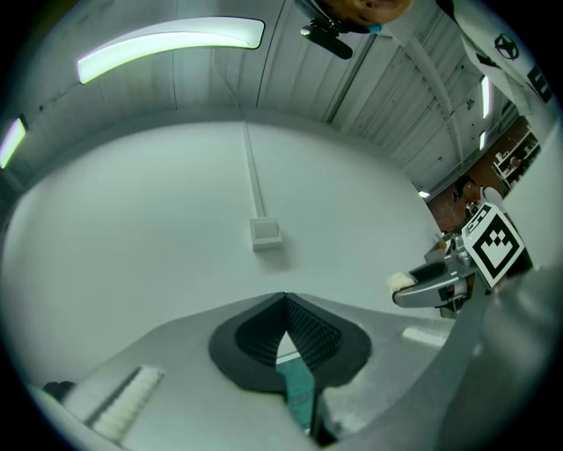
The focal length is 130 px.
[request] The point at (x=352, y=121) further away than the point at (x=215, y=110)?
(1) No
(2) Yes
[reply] (2)
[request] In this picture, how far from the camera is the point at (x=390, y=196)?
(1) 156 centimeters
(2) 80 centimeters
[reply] (2)
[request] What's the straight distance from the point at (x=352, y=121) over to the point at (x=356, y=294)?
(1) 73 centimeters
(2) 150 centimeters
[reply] (2)
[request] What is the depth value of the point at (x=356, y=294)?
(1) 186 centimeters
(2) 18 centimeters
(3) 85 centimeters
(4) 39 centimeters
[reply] (4)
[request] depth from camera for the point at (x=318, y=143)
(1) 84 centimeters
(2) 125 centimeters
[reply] (1)
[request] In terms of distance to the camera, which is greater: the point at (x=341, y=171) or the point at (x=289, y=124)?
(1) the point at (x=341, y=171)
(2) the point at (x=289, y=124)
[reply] (2)
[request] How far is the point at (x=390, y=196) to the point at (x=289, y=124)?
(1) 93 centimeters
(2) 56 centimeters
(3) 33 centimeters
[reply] (1)
